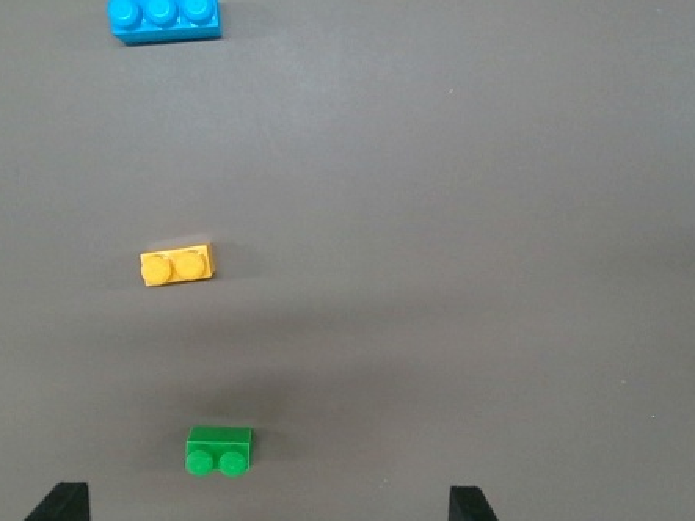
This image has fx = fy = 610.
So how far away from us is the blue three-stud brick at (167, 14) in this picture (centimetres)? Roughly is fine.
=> About 52 cm from the camera.
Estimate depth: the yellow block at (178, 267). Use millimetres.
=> I'd say 561 mm.
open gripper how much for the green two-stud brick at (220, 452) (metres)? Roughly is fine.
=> Probably around 0.04 m.
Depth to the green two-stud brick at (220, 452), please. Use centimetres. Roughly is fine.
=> Estimated at 60 cm.
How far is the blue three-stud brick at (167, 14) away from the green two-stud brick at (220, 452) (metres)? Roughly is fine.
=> Looks like 0.41 m.
